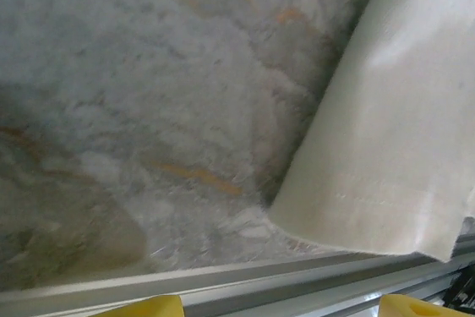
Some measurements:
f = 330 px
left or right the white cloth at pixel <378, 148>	right
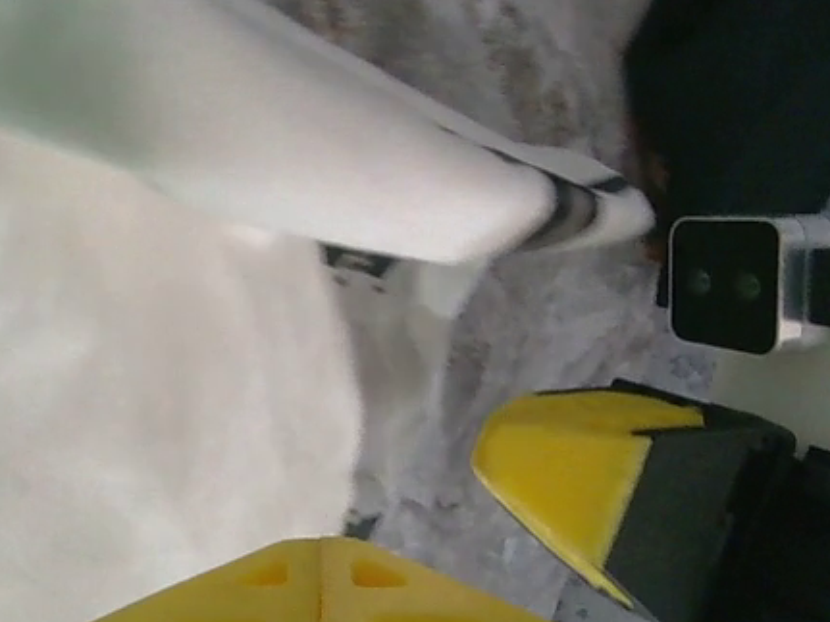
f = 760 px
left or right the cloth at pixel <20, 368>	left
